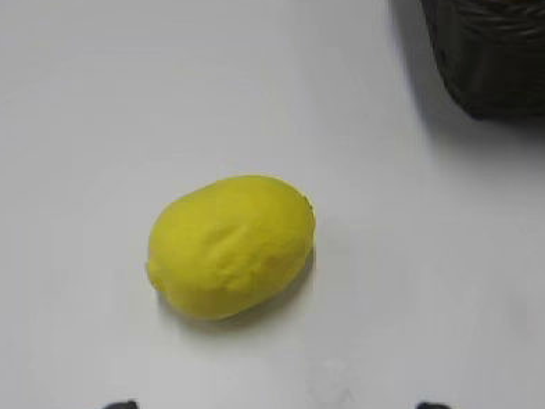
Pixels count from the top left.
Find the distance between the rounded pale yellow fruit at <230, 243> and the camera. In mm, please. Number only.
304
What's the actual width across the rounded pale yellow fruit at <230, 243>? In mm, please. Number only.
83
